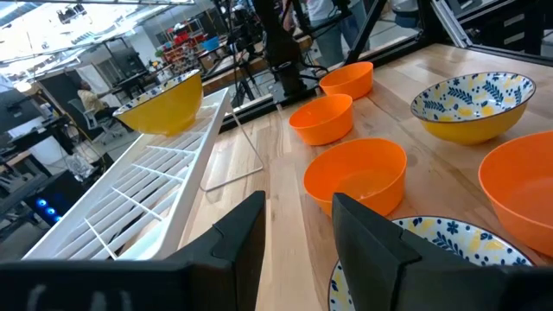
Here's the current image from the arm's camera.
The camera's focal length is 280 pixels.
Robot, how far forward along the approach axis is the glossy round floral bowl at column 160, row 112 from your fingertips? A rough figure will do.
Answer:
21 cm
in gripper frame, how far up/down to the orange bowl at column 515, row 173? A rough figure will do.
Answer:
5 cm down
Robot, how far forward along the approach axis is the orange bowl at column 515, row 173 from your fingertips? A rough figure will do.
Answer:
15 cm
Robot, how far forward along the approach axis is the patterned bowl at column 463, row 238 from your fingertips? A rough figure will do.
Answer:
7 cm
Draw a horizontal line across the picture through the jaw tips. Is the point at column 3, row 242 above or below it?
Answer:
below
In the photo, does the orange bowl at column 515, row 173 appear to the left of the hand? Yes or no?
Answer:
no
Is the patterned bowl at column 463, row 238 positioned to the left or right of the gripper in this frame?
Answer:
right
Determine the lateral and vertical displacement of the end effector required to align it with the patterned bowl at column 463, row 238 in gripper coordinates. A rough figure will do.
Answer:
12 cm to the right; 7 cm down
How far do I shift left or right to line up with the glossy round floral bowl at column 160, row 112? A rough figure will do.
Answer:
14 cm to the left
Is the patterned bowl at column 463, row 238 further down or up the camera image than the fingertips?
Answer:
down
